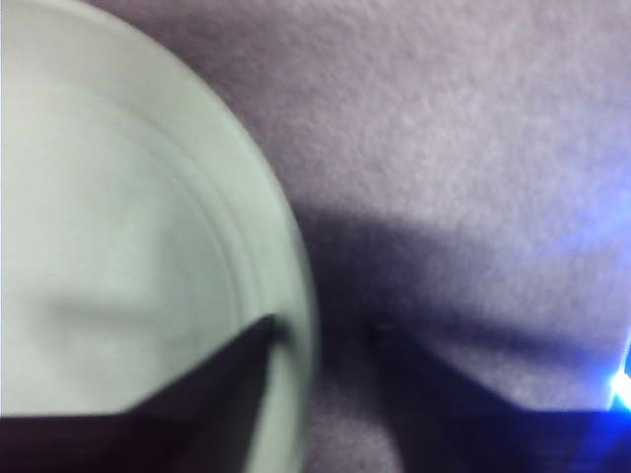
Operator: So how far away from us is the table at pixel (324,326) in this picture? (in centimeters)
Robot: 14.4 centimeters
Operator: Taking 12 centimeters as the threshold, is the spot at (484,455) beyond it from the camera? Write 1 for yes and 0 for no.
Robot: 0
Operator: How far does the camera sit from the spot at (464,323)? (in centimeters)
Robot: 13.5 centimeters
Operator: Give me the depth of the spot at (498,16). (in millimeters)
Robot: 126 millimeters
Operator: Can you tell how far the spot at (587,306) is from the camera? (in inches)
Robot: 5.0 inches
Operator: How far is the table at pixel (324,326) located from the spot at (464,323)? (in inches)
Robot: 1.7 inches
